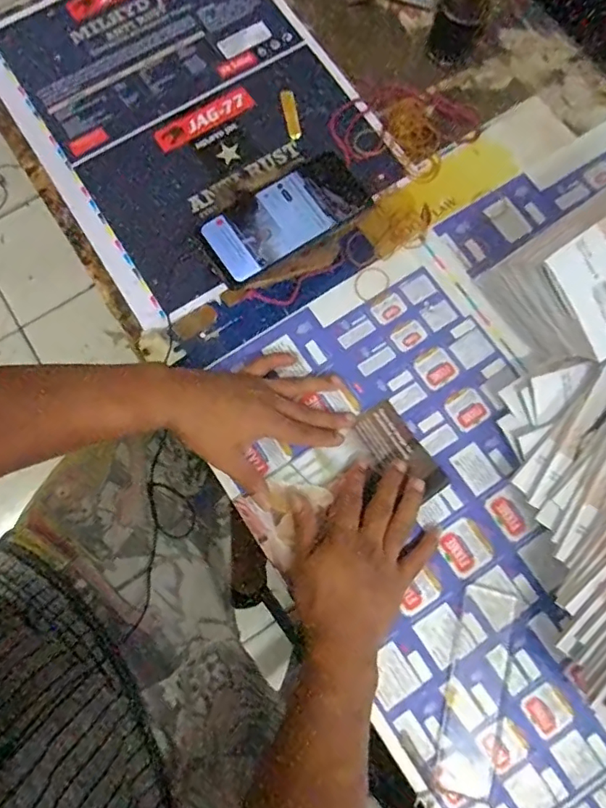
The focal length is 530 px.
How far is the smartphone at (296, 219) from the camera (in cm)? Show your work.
Edge pixels: (211, 257), (352, 173)
Physical span across the view ~ 15.4 cm
Apparent span = sqrt((352 - 211)**2 + (257 - 173)**2) = 164 px
Depth = focal length * physical span / apparent span = 530 * 15.4 / 164 = 49.8 cm
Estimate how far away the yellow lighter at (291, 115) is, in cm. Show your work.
Edge pixels: (285, 89), (297, 140)
Physical span across the view ~ 5.7 cm
Apparent span = sqrt((297 - 285)**2 + (140 - 89)**2) = 52 px
Depth = focal length * physical span / apparent span = 530 * 5.7 / 52 = 58.1 cm
